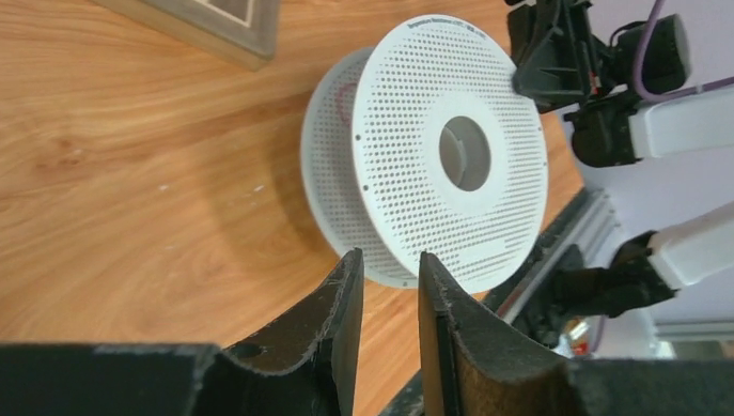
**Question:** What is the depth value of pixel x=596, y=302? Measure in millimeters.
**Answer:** 567mm.

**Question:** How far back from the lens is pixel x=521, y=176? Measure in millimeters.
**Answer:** 362mm.

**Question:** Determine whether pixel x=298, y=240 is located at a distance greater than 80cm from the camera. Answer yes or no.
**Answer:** No.

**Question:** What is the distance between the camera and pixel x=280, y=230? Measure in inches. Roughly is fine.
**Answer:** 14in.

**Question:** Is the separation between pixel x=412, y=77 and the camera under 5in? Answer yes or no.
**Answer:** No.

